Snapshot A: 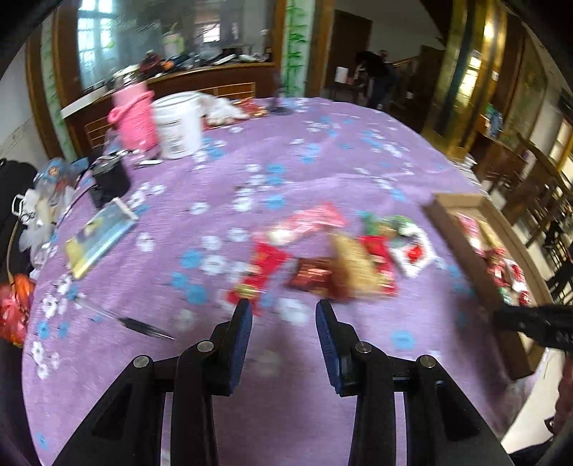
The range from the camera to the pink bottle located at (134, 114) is 277 mm.
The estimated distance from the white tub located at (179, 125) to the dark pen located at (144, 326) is 298 mm.
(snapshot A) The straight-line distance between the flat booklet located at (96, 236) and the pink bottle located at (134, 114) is 239 mm.
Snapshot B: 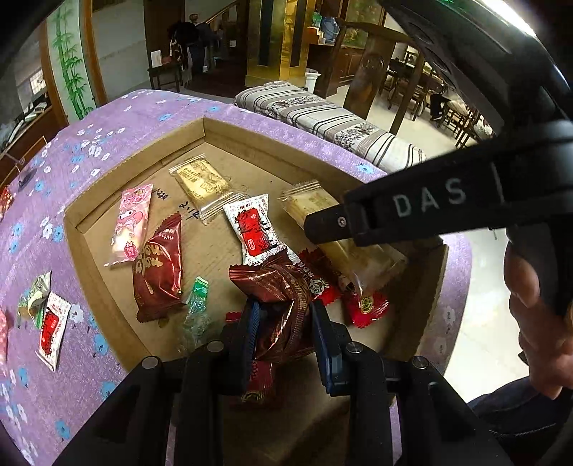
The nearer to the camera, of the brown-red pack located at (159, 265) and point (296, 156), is the brown-red pack located at (159, 265).
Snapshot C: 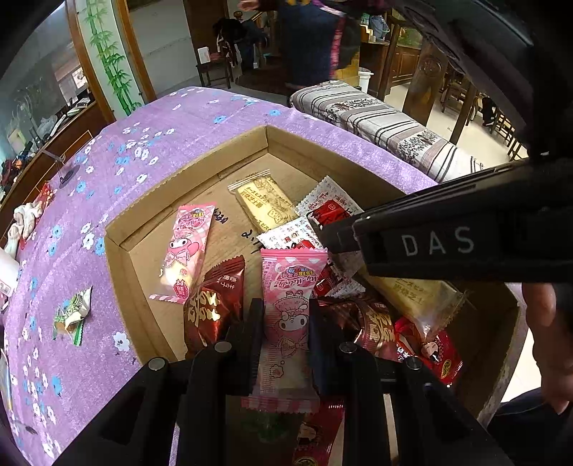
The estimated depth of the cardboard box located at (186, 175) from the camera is 193 mm.
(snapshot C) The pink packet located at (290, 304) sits 112 mm from the camera.
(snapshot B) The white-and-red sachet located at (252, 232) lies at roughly 154 mm from the camera.
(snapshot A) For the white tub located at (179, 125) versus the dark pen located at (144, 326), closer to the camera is the dark pen.
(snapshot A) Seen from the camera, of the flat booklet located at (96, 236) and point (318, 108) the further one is point (318, 108).
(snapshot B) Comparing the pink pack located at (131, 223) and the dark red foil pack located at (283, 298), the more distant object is the pink pack.
